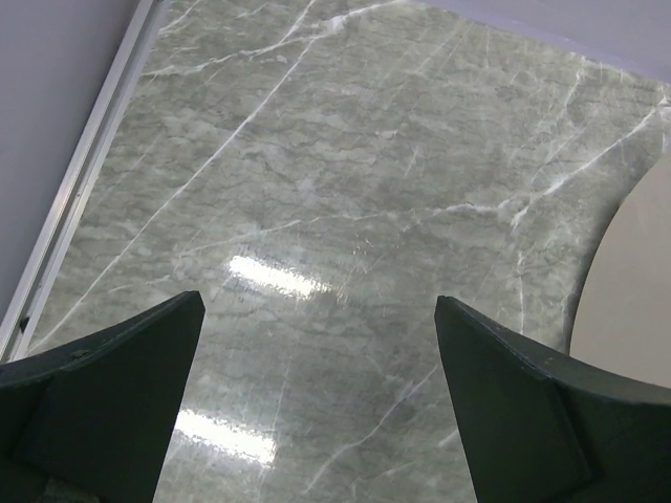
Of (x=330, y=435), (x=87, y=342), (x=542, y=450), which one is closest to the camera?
(x=542, y=450)

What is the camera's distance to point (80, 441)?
7.9 cm

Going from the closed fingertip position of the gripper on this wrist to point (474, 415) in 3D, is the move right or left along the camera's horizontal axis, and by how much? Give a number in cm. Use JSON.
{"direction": "right", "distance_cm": 4.3}

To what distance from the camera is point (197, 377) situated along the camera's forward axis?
29.9 cm

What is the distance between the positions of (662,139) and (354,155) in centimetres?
25.7

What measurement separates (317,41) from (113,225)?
0.22 m

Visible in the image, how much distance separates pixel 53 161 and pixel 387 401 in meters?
0.33

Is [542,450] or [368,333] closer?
[542,450]

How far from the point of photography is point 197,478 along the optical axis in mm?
291

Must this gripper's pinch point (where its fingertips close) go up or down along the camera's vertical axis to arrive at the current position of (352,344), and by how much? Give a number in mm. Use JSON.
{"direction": "down", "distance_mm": 50}

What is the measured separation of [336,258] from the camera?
0.31m

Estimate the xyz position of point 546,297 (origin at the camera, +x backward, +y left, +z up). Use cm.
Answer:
(-31.7, -16.5, -3.3)

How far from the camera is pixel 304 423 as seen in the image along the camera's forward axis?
298mm

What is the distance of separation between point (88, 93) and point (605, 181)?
43.6cm

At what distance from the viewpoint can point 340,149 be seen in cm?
32.4

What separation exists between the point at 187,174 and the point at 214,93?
6.9 cm

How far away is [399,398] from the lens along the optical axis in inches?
11.94

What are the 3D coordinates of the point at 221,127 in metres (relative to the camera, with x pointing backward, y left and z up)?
(-0.322, 0.088, 0.100)

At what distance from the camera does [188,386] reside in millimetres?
298

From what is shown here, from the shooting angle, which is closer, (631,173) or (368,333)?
(368,333)

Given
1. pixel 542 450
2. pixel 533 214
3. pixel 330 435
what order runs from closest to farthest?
pixel 542 450
pixel 330 435
pixel 533 214

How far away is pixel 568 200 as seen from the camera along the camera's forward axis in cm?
32.7

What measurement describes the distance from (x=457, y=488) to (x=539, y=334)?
130 millimetres

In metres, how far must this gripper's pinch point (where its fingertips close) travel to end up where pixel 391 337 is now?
0.17

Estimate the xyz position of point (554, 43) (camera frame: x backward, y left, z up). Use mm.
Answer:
(-343, -186, 178)

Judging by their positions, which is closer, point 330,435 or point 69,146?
point 330,435

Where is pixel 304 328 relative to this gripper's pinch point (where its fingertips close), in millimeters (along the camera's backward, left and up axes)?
(-157, 16, -38)
